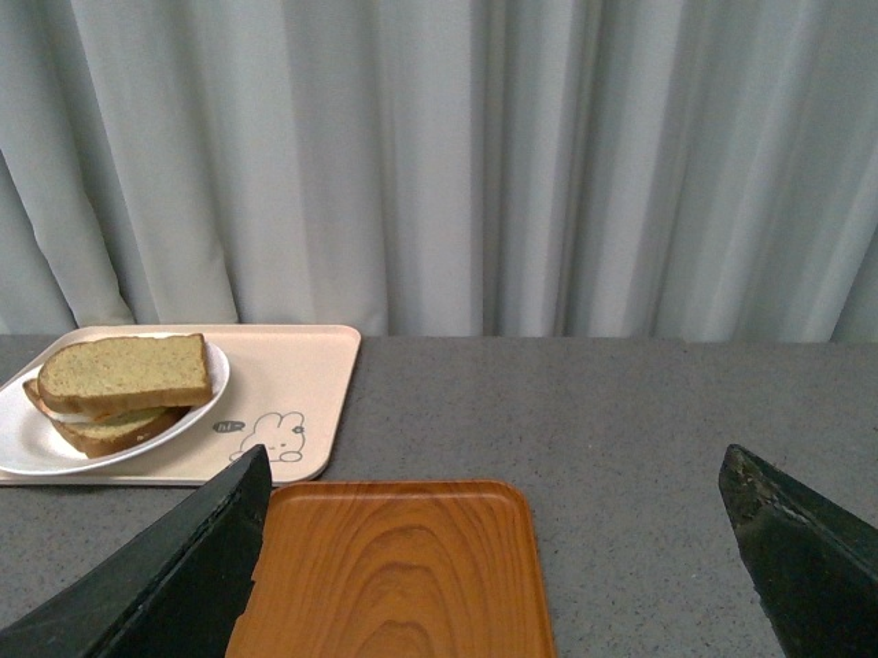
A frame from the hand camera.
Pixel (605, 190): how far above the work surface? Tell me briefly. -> It's 18.3 centimeters up.
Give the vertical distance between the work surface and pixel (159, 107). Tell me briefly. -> It's 28.4 centimeters up.
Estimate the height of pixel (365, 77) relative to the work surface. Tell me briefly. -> It's 30.7 centimeters up.
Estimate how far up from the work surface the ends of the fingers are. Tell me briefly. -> The tips are 28.2 centimeters up.
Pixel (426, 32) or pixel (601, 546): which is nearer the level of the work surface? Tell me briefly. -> Pixel (601, 546) is lower.
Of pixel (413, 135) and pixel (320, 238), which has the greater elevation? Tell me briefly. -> It's pixel (413, 135).
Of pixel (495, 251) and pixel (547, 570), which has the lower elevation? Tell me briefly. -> Pixel (547, 570) is lower.
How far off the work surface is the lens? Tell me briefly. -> It's 35.1 centimeters up.
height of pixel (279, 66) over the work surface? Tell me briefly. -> It's 32.0 centimeters up.
